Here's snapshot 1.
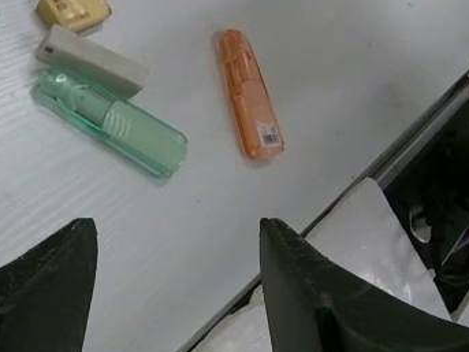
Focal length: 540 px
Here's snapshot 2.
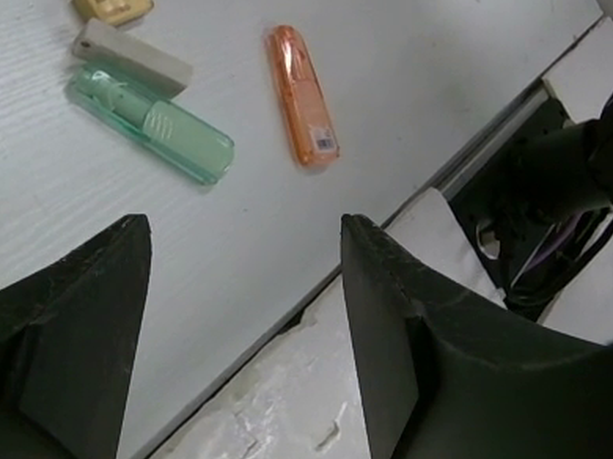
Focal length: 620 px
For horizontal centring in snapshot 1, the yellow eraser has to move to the right.
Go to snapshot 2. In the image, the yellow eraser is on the left.
